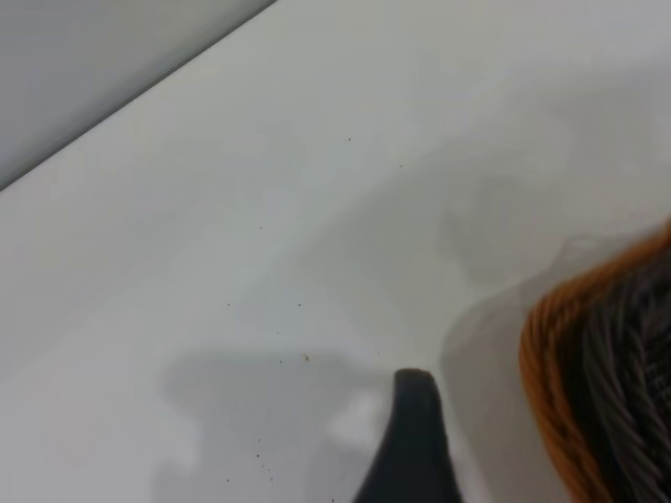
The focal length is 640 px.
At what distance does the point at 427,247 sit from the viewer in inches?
14.97

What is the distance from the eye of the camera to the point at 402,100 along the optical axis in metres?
0.41

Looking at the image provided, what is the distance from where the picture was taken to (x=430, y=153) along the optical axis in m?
0.40

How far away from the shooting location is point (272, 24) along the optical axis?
41.7cm

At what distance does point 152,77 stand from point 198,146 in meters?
0.07

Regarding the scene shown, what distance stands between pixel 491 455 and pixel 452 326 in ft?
0.24

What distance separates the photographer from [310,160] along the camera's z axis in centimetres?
39.3

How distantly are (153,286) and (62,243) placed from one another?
2.27 inches

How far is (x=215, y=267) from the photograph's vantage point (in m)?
0.37

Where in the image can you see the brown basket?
(540, 357)

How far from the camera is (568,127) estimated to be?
0.41 metres

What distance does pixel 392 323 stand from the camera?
14.43 inches

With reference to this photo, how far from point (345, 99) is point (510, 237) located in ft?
0.44

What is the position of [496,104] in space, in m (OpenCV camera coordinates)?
(0.097, -0.098, 0.408)

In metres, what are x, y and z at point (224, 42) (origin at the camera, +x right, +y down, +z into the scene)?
(-0.075, -0.138, 0.411)
